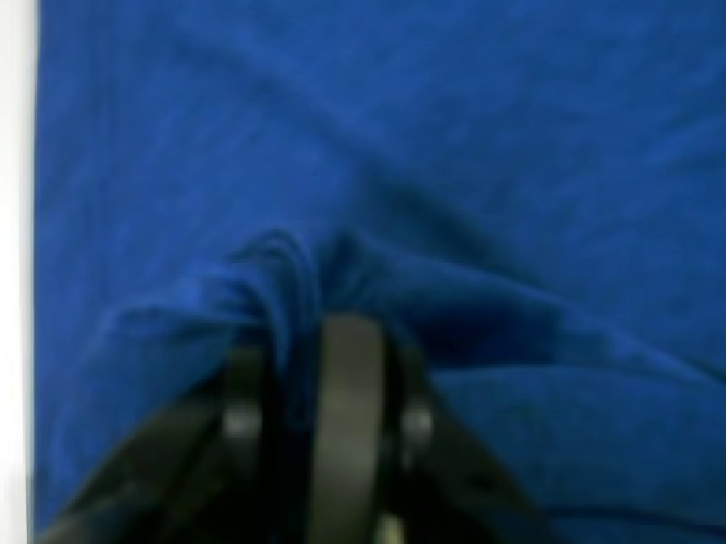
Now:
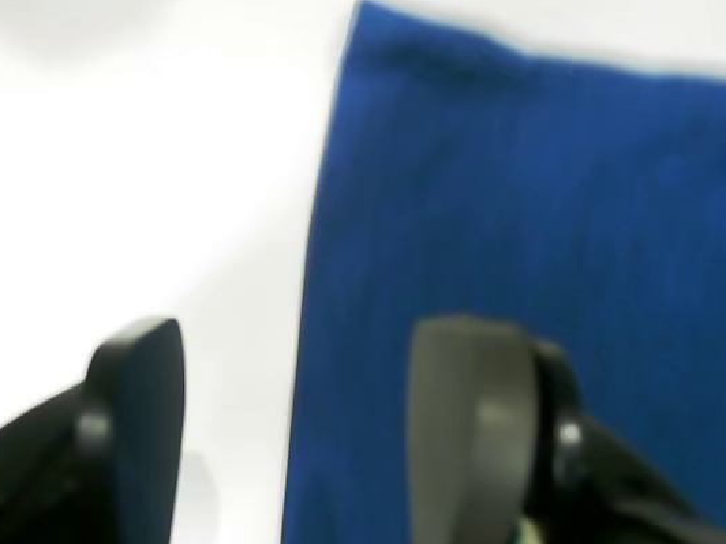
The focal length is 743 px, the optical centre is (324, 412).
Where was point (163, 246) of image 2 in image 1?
out of view
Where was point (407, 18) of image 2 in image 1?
out of view
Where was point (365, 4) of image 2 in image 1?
out of view
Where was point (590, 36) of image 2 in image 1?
out of view
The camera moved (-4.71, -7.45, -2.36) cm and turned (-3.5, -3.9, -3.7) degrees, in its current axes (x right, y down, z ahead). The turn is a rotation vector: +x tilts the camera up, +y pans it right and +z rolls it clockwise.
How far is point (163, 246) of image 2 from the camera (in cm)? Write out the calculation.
In image 1: out of view, so can't triangulate
Estimated depth ~ 22.3 cm
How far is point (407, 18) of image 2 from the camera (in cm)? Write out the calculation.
In image 1: out of view, so can't triangulate
Estimated depth ~ 23.5 cm
